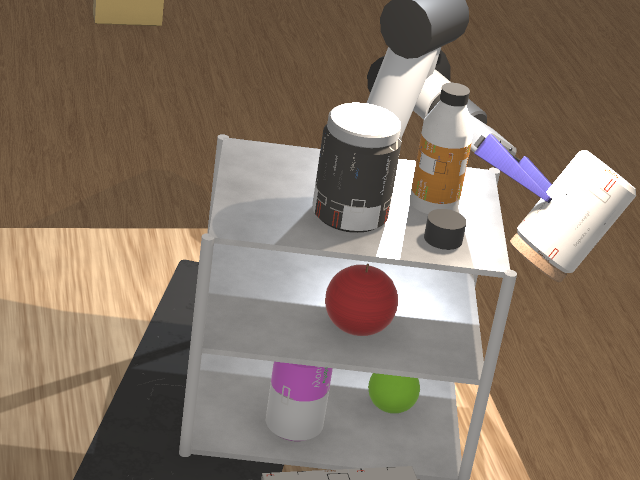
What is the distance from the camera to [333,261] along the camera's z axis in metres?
1.864

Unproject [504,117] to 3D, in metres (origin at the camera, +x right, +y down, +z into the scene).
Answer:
(0.477, -0.316, 4.060)

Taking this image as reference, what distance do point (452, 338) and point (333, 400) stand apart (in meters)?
0.187

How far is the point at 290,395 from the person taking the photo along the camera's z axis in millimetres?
1750

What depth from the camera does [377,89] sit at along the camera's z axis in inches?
79.11

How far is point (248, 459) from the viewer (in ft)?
5.776

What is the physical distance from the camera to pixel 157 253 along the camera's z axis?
210.2 centimetres

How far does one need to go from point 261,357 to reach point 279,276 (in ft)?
0.521

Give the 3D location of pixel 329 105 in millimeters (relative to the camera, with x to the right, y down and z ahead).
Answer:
(24, -341, 3989)

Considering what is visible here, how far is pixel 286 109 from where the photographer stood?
3939mm

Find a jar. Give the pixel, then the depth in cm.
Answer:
(357, 167), 160.6 cm

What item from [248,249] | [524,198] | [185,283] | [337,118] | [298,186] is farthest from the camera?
[524,198]

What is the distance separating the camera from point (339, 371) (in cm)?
191.5

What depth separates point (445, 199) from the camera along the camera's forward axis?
66.83 inches

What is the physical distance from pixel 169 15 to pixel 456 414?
266.1 centimetres

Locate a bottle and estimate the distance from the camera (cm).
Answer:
(443,152), 166.6 cm

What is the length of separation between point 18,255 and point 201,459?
459mm

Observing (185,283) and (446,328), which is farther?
(185,283)
